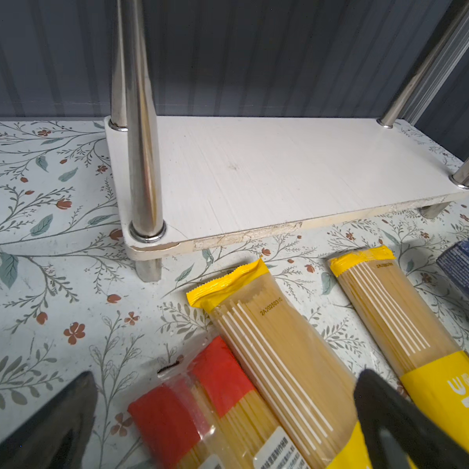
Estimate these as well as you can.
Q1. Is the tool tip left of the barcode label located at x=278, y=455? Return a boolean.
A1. true

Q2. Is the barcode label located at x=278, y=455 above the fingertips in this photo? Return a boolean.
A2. false

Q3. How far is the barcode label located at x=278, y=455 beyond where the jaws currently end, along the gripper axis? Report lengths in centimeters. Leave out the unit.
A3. 3

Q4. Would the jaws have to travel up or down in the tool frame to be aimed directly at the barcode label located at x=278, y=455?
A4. down

